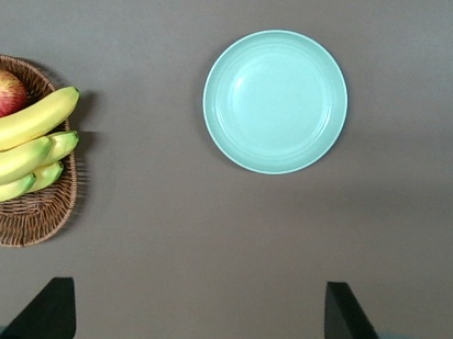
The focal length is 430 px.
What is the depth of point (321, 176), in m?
0.626
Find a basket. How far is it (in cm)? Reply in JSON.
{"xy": [22, 222], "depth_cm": 63.8}
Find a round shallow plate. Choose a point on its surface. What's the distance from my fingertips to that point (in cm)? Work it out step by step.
Where the fingertips would meet: pixel (201, 305), depth ≈ 16.4 cm
Round shallow plate: pixel (274, 101), depth ≈ 60.6 cm
Forward = object depth - fingertip depth = 60.6 - 16.4 = 44.2 cm
Right of the fingertips ≈ 7.6 cm
Down from the fingertips ≈ -12.4 cm
Total distance = √(forward² + right² + down²) = √(44.2² + 7.6² + (-12.4)²) = 46.5 cm
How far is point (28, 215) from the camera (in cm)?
64.0
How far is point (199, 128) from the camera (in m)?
0.620
